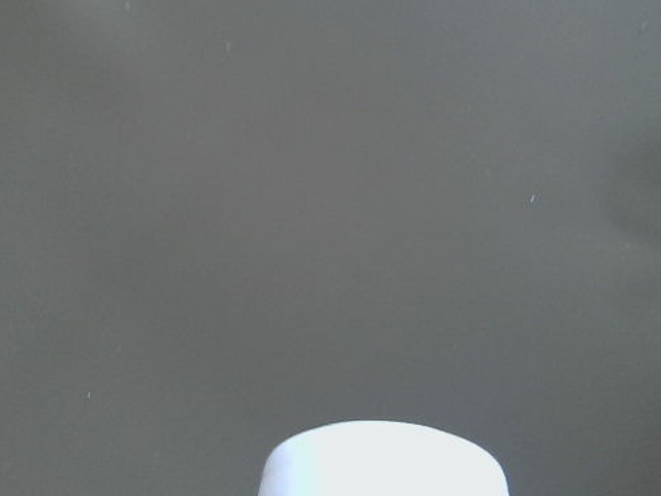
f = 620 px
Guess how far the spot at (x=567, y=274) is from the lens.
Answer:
That's 0.403 metres.
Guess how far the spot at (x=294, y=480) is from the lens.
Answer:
That's 0.130 metres.
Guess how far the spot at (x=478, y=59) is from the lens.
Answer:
That's 0.388 metres.
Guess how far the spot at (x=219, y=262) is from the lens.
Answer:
That's 0.405 metres.
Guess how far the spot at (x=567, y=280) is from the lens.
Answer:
That's 0.403 metres.
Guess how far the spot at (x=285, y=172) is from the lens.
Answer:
That's 0.398 metres.
